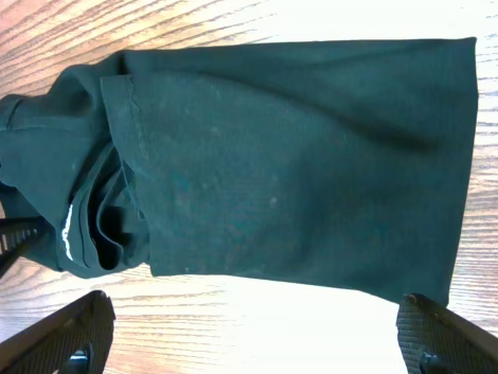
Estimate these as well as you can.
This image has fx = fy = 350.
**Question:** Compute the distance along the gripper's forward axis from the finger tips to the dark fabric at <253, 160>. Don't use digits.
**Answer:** fourteen centimetres

